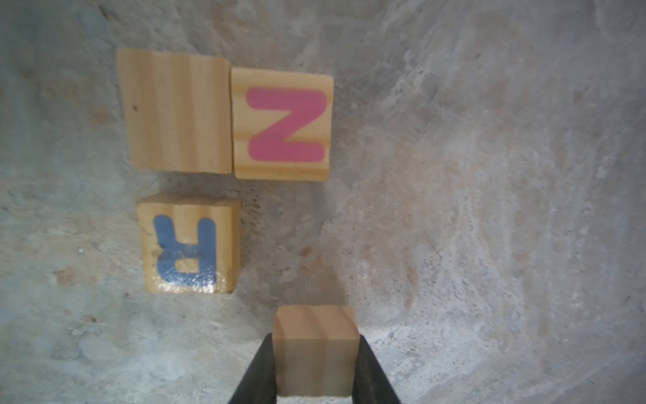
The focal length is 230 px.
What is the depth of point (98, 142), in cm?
7.8
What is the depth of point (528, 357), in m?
0.127
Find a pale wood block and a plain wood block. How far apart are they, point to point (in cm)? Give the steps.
Pale wood block: at (281, 103), depth ~ 6.8 cm
Plain wood block: at (176, 97), depth ~ 6.5 cm
Gap across the image ~ 3.0 cm
Depth gap = 6.8 - 6.5 = 0.3 cm
Total distance = sqrt(gap across the image**2 + depth gap**2) = sqrt(3.0**2 + 0.3**2) = 3.0 cm
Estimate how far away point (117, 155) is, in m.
0.079
